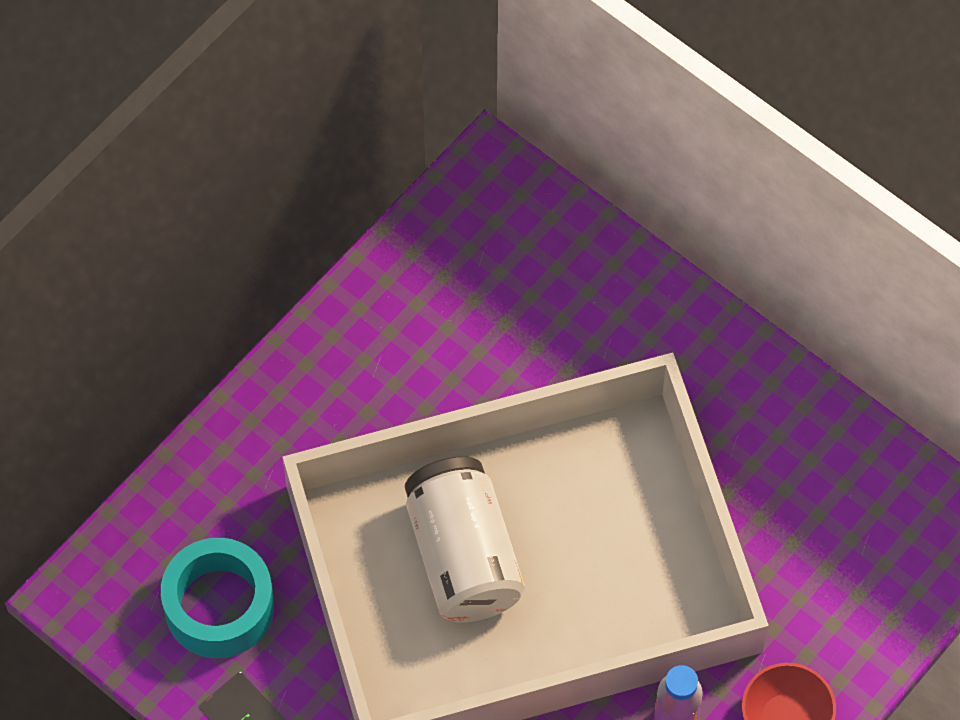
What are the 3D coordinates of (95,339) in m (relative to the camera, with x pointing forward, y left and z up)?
(3.355, 0.381, 0.020)

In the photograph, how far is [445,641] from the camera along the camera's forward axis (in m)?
3.300

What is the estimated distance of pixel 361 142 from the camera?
3.610m

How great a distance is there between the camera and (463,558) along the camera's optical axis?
10.648 ft

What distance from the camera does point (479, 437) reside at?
3375mm

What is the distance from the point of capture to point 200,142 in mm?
3260

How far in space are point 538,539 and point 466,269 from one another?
1.011 ft

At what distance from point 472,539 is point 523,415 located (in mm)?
165

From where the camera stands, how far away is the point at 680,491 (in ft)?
11.048

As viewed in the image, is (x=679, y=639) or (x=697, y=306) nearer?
(x=679, y=639)

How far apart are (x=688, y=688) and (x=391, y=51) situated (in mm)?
775

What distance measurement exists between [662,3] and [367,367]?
4.459ft

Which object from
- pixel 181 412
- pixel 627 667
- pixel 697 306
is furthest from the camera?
pixel 181 412

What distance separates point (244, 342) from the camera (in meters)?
3.702

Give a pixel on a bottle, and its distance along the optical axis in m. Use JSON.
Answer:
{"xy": [679, 695], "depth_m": 3.160}

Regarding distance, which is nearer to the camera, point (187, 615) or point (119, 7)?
point (187, 615)

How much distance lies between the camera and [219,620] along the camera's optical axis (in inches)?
130.42

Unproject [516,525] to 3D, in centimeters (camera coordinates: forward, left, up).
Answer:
(335.2, -3.6, -16.4)
